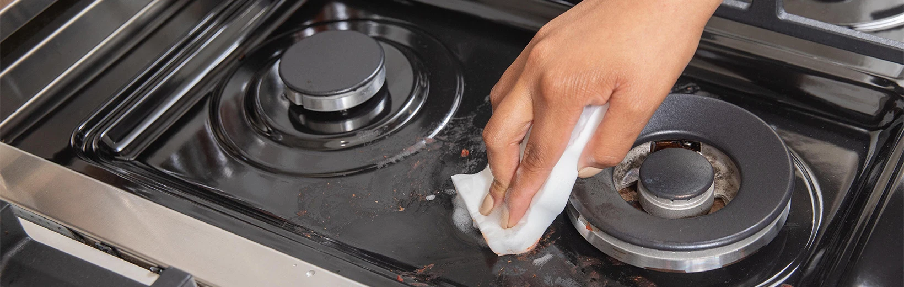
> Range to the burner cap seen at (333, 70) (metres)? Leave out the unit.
0.665
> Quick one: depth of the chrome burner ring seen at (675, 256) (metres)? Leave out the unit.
0.532
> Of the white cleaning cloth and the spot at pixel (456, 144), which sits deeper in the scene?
spot at pixel (456, 144)
